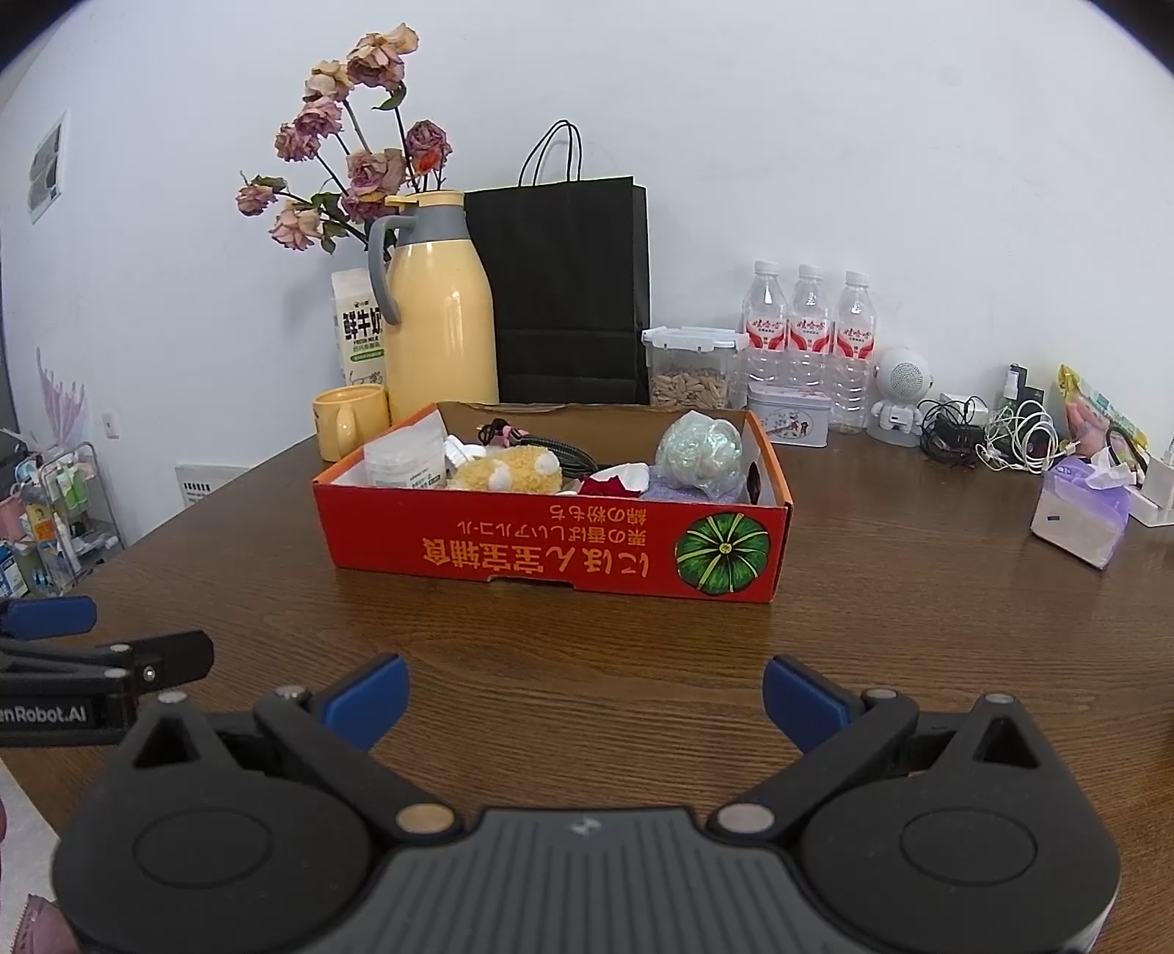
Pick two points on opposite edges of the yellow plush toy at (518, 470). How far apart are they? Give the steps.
Real span ≈ 8.4 cm
Opposite edges: (456, 470), (561, 470)
Span in pixels = 561 − 456 = 105 px
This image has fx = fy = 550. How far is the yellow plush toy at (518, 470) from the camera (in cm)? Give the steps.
Depth = focal length × real span / span in pixels = 550 × 8.4 / 105 = 44.0 cm
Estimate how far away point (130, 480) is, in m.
1.254
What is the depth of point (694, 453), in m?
0.383
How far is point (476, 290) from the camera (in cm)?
58.0
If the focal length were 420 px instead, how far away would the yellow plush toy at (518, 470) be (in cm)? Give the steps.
Depth = focal length × real span / span in pixels = 420 × 8.4 / 105 = 33.6 cm
